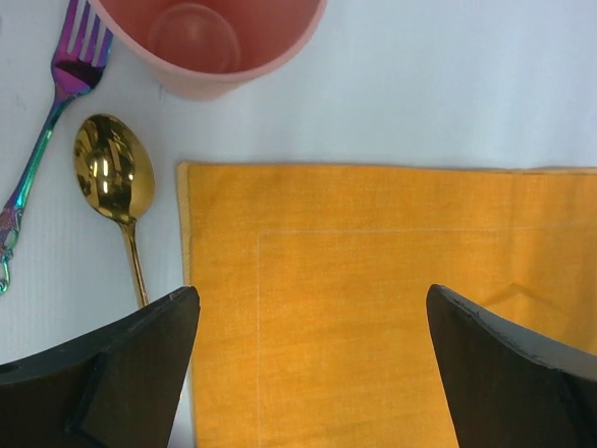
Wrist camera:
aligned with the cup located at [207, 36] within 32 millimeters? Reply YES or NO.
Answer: NO
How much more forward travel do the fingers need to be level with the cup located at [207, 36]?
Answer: 18.0 centimeters
